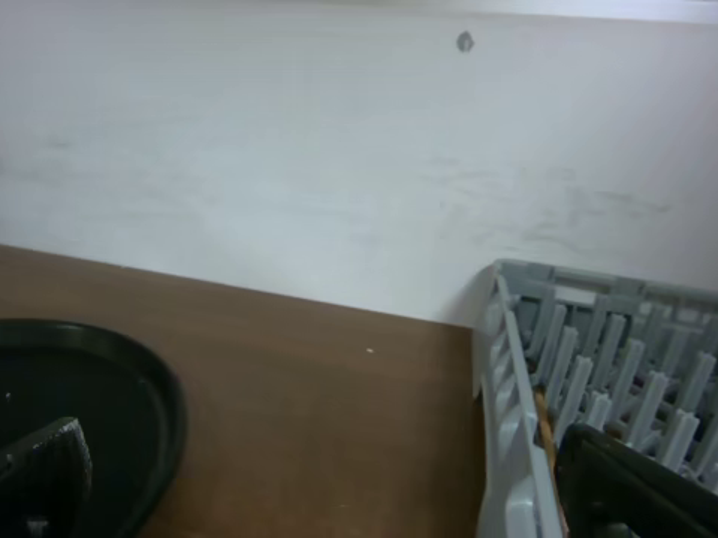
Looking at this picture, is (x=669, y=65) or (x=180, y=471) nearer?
(x=180, y=471)

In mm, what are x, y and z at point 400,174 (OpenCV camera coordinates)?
(48, -114, 591)

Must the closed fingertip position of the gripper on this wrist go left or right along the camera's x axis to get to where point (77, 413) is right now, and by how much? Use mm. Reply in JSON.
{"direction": "left", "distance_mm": 229}

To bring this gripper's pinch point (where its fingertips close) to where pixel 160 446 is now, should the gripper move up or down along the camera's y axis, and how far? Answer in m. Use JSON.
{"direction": "down", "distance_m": 0.104}

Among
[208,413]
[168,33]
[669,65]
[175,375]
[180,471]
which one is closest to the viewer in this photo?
[180,471]

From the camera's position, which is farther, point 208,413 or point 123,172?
point 123,172

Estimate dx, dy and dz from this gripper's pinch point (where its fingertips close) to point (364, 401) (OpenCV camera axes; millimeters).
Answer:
(13, 92, 372)

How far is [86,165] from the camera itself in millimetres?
653

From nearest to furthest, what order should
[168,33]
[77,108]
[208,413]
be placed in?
[208,413] < [168,33] < [77,108]

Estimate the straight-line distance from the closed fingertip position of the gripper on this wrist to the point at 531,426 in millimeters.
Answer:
231

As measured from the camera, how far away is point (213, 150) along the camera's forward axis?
618 mm

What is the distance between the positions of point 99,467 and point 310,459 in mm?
158

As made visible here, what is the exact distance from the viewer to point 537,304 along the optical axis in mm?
585

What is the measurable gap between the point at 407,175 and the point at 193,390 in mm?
344

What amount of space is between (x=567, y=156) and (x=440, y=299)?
0.222 meters

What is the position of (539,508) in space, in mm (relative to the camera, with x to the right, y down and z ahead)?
(82, 111, 231)

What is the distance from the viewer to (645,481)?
0.074m

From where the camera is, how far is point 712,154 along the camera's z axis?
1.740 feet

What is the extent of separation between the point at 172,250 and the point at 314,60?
327 millimetres

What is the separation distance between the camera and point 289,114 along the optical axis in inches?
23.11

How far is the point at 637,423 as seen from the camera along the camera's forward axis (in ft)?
1.322

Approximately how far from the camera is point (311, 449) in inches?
15.62

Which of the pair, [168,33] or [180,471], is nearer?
[180,471]

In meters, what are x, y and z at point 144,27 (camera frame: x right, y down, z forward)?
(-0.267, -0.301, 0.577)

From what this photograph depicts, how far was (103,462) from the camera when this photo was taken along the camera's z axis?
13.54 inches

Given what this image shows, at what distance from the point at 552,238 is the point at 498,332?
7.90 inches

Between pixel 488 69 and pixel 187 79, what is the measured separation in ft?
1.180
